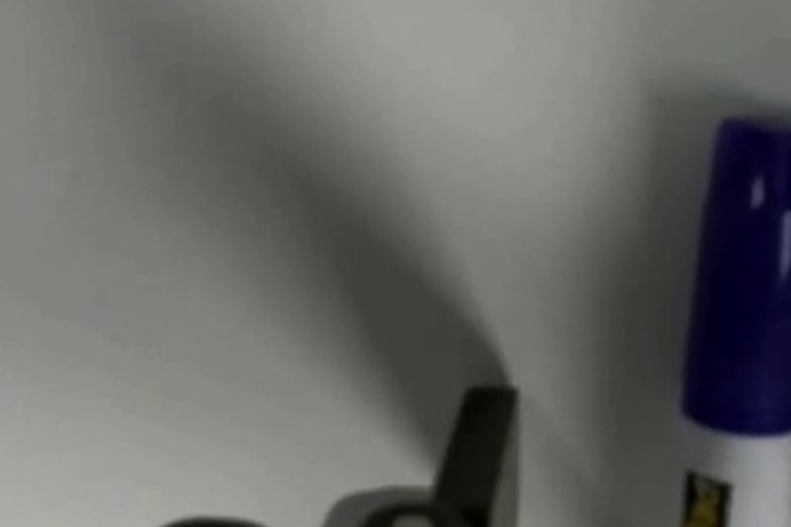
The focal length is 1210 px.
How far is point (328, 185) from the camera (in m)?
0.16
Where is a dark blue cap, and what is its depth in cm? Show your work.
Pixel: (776, 168)
Endpoints: (757, 434), (789, 123)
Span in the image = √((789 − 757)² + (434 − 123)²) = 313 px
Physical span ≈ 3.9 cm
Distance from the camera = focal length × physical span ÷ span in the image = 1210 × 3.9 ÷ 313 = 15.1 cm
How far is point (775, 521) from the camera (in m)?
0.16
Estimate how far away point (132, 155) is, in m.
0.16
